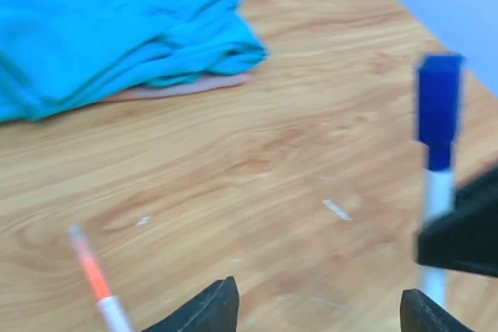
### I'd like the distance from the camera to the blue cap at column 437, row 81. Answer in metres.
Its depth is about 0.129 m.

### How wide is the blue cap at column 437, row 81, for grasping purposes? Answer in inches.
0.4 in or so.

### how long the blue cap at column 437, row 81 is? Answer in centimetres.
3.3 cm end to end.

